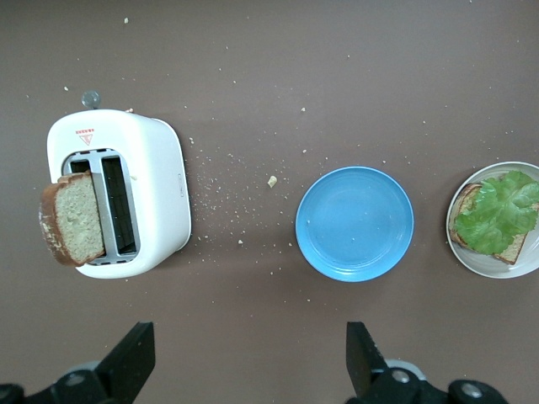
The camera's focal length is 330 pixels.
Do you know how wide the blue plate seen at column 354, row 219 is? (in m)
Approx. 0.197 m
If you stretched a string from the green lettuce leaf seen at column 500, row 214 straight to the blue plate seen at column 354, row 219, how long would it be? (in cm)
Approx. 22.9 cm
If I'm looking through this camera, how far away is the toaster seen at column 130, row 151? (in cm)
Approx. 40.7 cm
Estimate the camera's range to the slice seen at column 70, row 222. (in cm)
Approx. 37.0 cm
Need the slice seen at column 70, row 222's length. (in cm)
Approx. 10.4 cm
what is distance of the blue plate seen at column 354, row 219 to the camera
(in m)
Approx. 0.562 m
